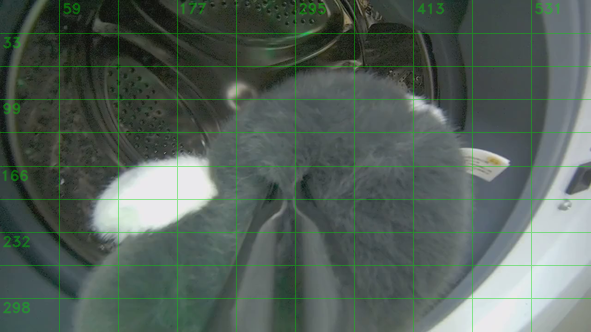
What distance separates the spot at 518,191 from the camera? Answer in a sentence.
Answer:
From the look of it, the spot at 518,191 is 13.1 cm from the camera.
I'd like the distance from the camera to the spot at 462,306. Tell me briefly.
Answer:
The scene depth at the spot at 462,306 is 18.1 cm.
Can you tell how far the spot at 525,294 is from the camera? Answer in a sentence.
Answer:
In camera coordinates, the spot at 525,294 has a depth of 18.1 cm.
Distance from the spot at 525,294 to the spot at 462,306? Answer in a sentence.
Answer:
The real-world distance between the spot at 462,306 and the spot at 525,294 is approximately 6.0 cm.
